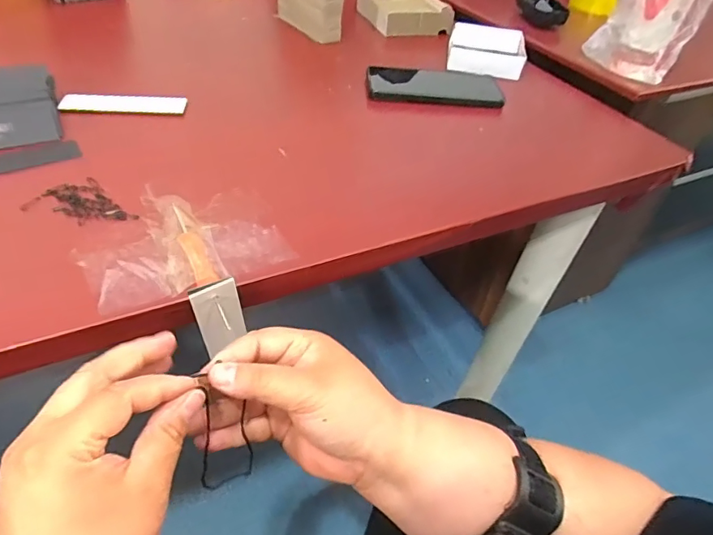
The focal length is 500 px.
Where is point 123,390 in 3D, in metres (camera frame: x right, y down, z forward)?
(-0.110, 0.059, 0.229)

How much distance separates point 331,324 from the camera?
1.32m

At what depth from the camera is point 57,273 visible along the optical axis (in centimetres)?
34.7

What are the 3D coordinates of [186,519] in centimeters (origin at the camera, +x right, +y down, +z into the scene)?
(-30.8, 45.7, 87.4)

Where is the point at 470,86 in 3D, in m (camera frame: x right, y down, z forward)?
(0.139, -0.221, 0.626)

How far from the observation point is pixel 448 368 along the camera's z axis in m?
1.25

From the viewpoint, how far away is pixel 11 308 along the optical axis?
1.058 feet

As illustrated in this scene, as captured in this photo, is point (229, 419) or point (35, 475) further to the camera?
point (229, 419)

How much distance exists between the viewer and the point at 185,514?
878mm

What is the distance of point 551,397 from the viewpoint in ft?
4.22

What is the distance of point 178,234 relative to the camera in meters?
0.38

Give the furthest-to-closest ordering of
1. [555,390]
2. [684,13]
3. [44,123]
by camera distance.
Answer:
[555,390], [684,13], [44,123]

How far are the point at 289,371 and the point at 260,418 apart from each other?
2.29 inches

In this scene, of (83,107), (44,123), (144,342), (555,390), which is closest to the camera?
(144,342)

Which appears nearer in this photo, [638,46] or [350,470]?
[350,470]

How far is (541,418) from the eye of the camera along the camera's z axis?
127.0cm

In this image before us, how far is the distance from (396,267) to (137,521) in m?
1.28

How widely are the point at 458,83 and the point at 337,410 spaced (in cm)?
49.2

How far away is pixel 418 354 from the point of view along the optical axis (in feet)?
4.24

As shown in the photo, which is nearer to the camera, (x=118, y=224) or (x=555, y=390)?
(x=118, y=224)

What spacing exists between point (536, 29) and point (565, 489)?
2.288ft

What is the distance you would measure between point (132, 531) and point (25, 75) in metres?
0.48

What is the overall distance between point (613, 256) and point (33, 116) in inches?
57.01
